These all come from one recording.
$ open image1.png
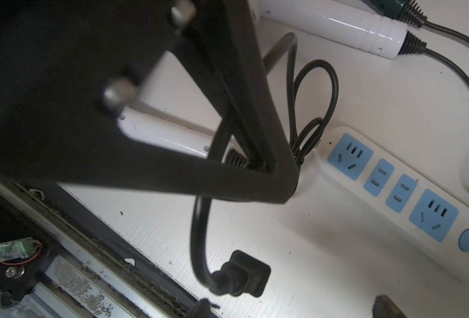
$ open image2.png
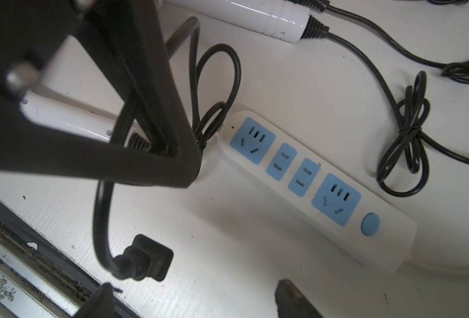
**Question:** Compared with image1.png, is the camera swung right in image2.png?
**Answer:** yes

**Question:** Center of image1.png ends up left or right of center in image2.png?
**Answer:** left

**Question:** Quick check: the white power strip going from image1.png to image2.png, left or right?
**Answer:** left

